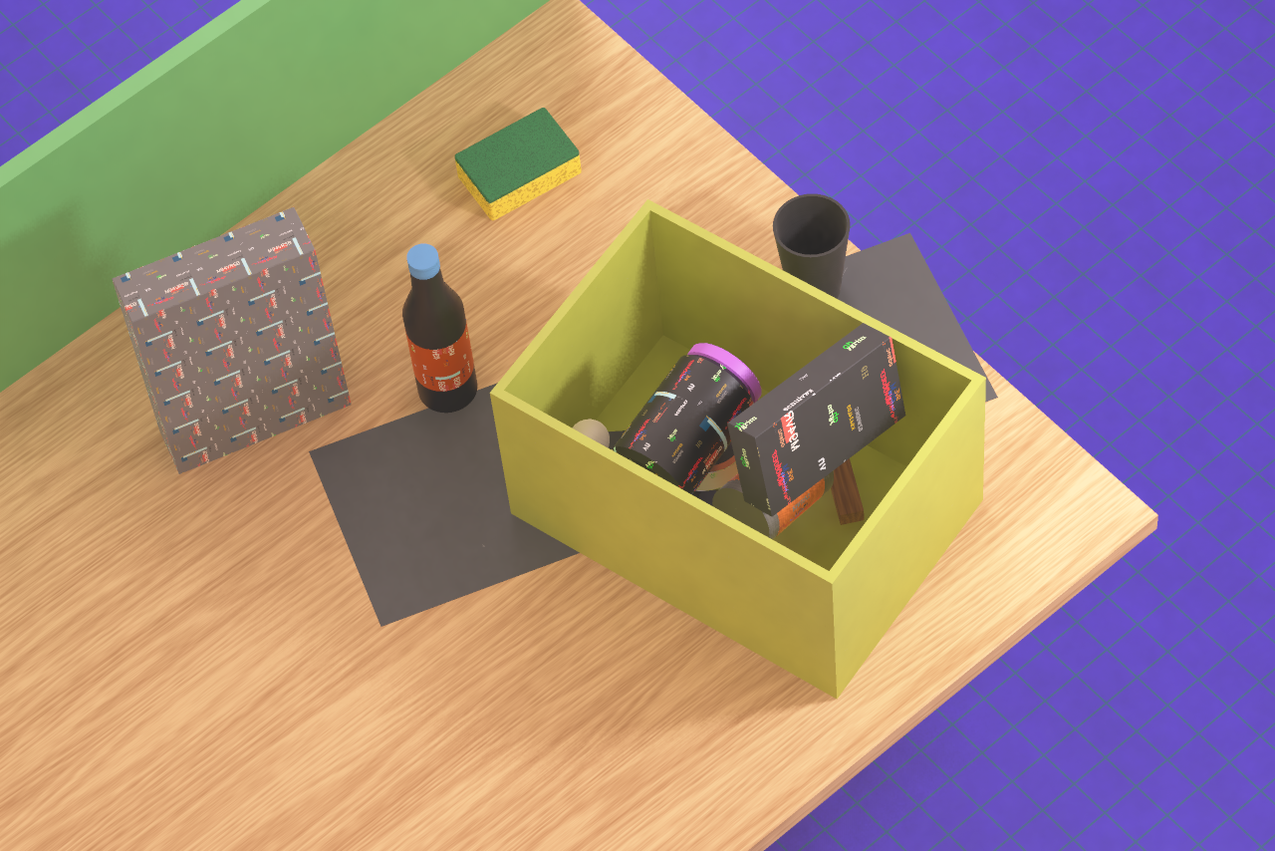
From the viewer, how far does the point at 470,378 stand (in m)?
3.857

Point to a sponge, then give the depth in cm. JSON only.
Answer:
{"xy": [518, 163], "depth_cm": 399.1}

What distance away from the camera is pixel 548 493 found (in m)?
3.723

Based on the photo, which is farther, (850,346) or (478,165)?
(478,165)

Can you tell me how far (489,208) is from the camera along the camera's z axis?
3.982 meters

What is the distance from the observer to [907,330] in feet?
12.788

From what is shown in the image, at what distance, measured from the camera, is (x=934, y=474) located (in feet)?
11.840

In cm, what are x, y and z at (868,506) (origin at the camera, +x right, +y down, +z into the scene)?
(22.4, 7.9, 378.9)

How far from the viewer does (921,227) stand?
471.4 centimetres

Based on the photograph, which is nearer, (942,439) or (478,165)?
(942,439)

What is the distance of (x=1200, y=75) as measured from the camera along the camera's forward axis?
4.808 metres

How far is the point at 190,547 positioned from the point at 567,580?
37.4 cm

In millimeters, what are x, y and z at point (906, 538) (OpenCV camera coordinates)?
(251, 105, 3629)

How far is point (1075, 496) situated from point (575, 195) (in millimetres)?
620

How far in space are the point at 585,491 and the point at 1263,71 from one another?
4.886 ft

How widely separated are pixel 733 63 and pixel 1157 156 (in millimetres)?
542

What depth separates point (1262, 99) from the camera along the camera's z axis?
4.783 meters

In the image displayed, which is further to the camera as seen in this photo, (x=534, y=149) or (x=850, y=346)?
(x=534, y=149)
